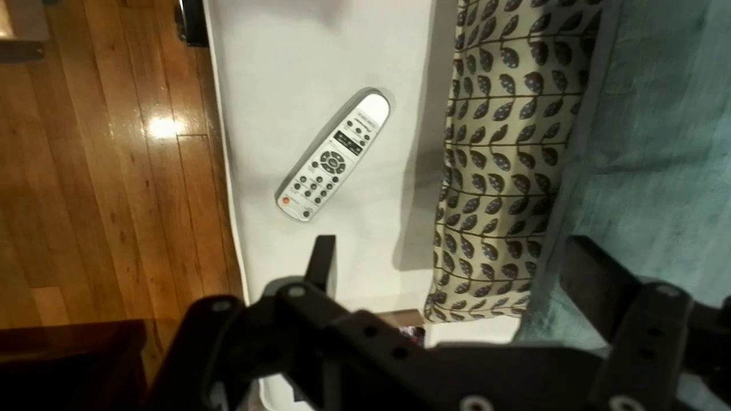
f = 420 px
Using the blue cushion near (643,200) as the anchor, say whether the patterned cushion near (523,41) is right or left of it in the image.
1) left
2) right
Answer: 1)
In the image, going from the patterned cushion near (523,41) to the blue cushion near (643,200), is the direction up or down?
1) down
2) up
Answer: 1)
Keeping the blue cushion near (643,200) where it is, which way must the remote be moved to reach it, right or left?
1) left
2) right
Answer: 2)
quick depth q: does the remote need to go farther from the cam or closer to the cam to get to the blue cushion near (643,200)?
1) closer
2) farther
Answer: 1)
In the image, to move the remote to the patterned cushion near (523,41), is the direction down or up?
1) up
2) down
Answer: 1)
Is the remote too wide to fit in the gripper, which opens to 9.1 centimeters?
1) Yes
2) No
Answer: 2)
